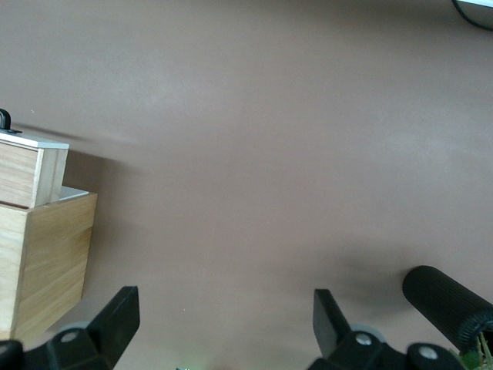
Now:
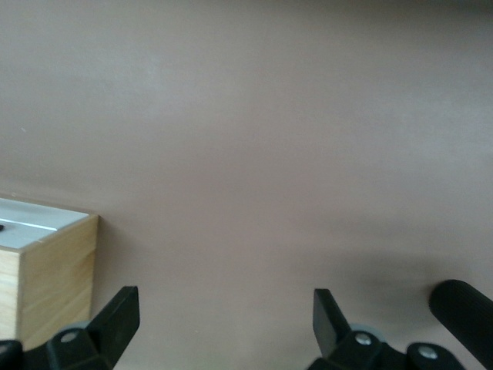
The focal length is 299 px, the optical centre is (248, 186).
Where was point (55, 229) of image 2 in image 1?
[59, 199]
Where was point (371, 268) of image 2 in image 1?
[350, 253]
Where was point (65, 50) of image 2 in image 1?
[77, 40]
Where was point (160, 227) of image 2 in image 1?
[155, 206]
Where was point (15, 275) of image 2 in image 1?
[21, 233]
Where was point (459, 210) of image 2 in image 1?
[430, 200]
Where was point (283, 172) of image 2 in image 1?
[271, 159]
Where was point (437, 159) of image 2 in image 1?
[410, 153]
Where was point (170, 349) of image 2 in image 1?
[158, 327]
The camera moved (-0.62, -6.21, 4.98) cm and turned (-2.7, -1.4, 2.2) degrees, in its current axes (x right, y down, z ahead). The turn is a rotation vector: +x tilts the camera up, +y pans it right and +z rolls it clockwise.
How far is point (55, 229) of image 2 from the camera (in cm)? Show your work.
In image 1: (59, 199)
Lens distortion: small
With the camera's turn undone = (59, 199) rotated by (2.7, 1.4, -2.2) degrees = (70, 192)
Disparity in y = 192 - 229 = -37 px
Pixels from centre = 192 - 186 = 6 px
Depth = (focal length * move down - pixels from centre * move ahead) / disparity = (299 * (-6.21) - 6 * 4.98) / (-37) = (-1856.79 - 29.88) / (-37) = -1886.67 / (-37) = 51.0 cm
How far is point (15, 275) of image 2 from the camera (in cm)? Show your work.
In image 1: (21, 233)
Lens distortion: small
With the camera's turn undone = (21, 233) rotated by (2.7, 1.4, -2.2) degrees = (35, 226)
Disparity in y = 226 - 275 = -49 px
Pixels from centre = 226 - 186 = 40 px
Depth = (focal length * move down - pixels from centre * move ahead) / disparity = (299 * (-6.21) - 40 * 4.98) / (-49) = (-1856.79 - 199.2) / (-49) = -2055.99 / (-49) = 42.0 cm
